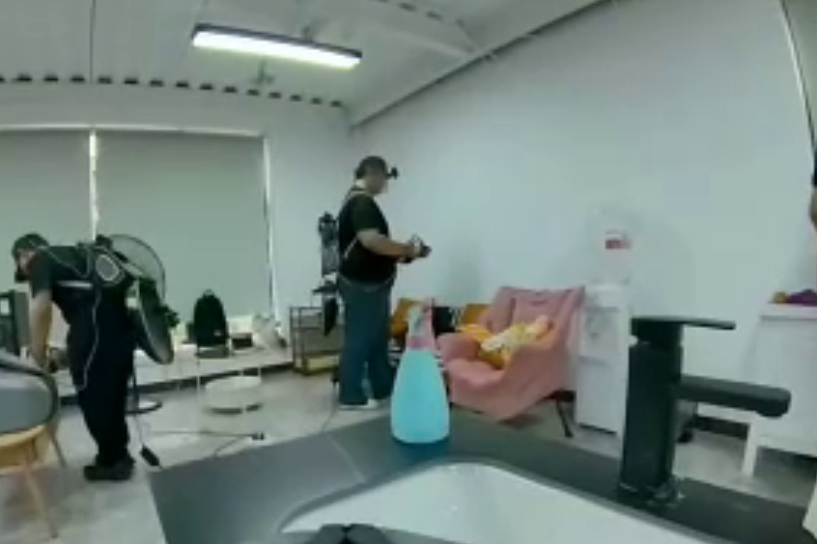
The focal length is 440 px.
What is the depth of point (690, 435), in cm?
204.0
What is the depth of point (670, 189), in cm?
219.3
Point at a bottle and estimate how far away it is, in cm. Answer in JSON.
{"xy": [418, 400], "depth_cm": 58.5}
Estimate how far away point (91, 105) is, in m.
3.490
